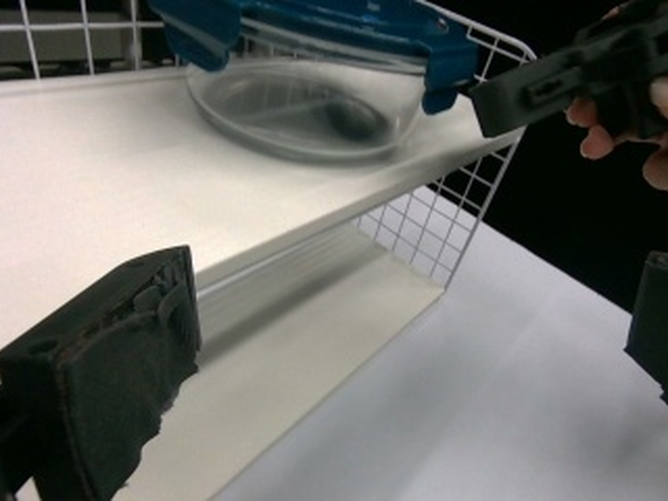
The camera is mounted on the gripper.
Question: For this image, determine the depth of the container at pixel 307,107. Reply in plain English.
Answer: The container at pixel 307,107 appears at a camera distance of 22.6 cm.

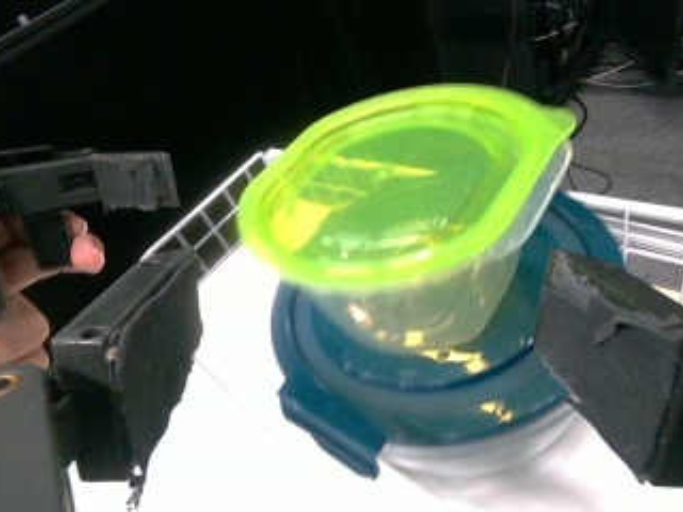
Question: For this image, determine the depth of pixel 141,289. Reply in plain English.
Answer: Pixel 141,289 appears at a camera distance of 6.7 cm.

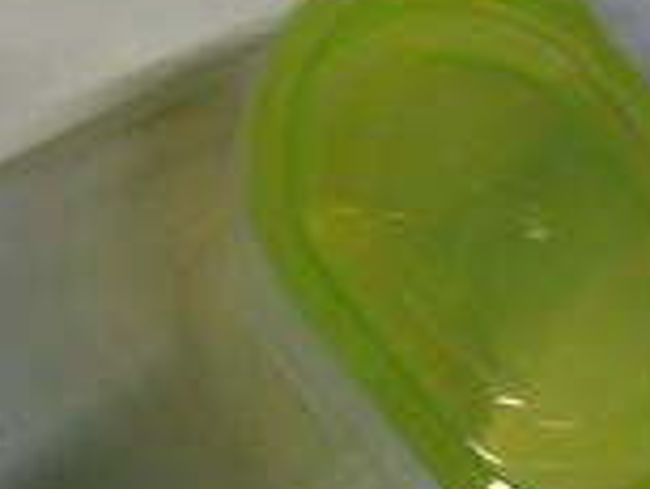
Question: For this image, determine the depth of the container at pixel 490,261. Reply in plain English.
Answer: The container at pixel 490,261 appears at a camera distance of 14.5 cm.

